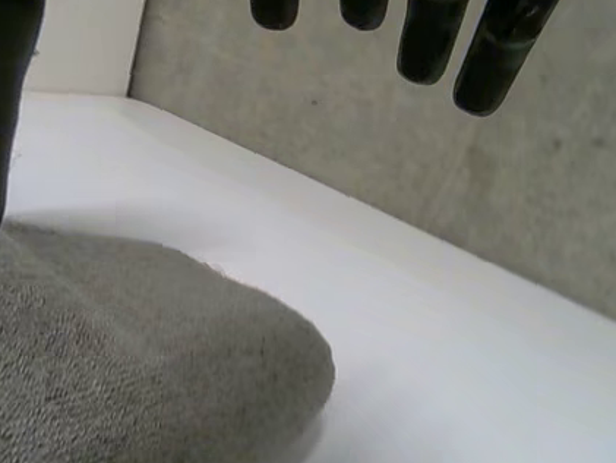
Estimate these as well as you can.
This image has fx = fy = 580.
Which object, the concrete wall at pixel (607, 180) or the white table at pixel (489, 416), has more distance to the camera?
The concrete wall, I'd say.

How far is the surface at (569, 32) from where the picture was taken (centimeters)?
I'd estimate 63.7 cm.

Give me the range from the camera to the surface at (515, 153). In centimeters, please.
Looks like 68.1 cm.

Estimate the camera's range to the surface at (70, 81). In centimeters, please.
Depth: 86.7 cm.

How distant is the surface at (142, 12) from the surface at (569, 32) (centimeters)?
Just about 64.3 cm.

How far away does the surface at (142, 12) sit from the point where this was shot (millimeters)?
Roughly 933 mm.

